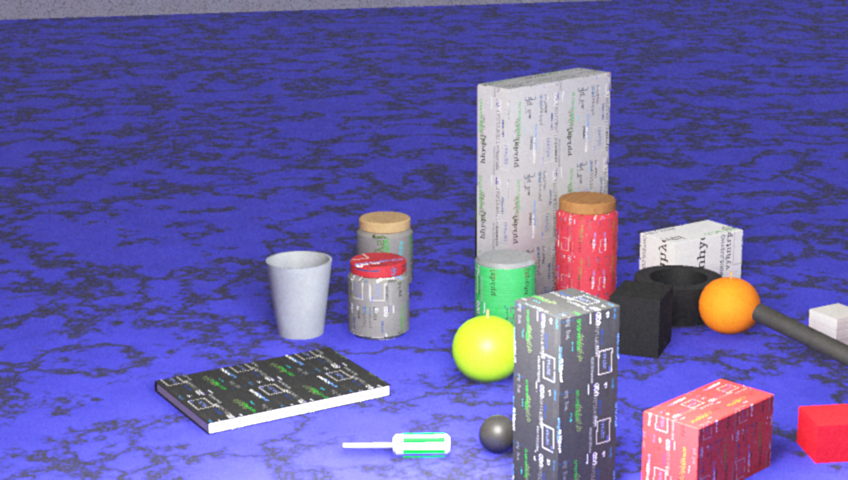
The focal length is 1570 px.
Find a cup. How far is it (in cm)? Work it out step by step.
Pixel: (299, 292)
Edges: (272, 295), (327, 295)
Size in the image = 327 − 272 = 55 px
True size ≈ 6.8 cm
Depth = focal length × true size / size in the image = 1570 × 6.8 / 55 = 194.1 cm
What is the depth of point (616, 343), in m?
1.463
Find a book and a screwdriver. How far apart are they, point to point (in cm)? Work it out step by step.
Book: pixel (270, 389), depth ≈ 173.7 cm
Screwdriver: pixel (411, 445), depth ≈ 157.3 cm
Difference in the image plane ≈ 16.3 cm
Depth difference = 173.7 − 157.3 = 16.4 cm
Total distance = √(difference in the image plane² + depth difference²) = √(16.3² + 16.4²) = 23.1 cm
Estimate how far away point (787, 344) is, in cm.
191.6
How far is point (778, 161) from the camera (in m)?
2.924
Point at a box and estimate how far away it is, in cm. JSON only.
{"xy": [709, 434], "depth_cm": 146.8}
